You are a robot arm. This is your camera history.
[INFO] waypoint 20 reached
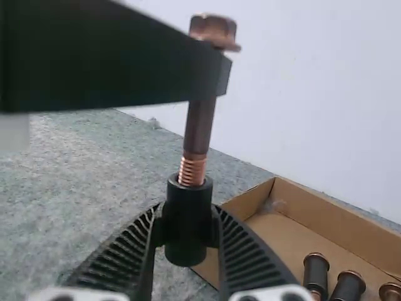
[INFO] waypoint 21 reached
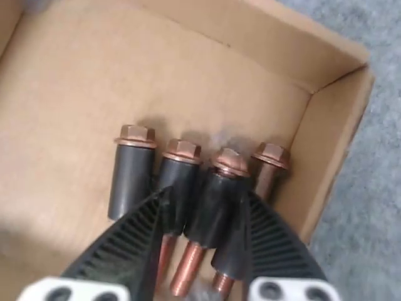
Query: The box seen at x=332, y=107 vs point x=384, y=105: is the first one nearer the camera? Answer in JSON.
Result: {"estimate": true}
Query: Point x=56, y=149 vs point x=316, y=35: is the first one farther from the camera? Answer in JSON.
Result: {"estimate": true}
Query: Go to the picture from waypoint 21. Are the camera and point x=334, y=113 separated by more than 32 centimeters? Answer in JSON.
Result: {"estimate": false}
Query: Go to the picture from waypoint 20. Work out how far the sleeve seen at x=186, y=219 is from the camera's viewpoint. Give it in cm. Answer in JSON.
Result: {"estimate_cm": 11.4}
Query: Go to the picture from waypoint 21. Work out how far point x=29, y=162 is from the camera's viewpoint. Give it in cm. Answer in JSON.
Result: {"estimate_cm": 14.9}
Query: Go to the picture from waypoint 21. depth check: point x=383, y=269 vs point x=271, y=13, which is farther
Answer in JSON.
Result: {"estimate": "point x=383, y=269"}
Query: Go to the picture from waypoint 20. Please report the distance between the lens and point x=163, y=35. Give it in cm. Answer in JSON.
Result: {"estimate_cm": 7.2}
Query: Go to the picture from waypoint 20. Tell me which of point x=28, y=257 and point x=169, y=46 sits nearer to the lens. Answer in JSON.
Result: {"estimate": "point x=169, y=46"}
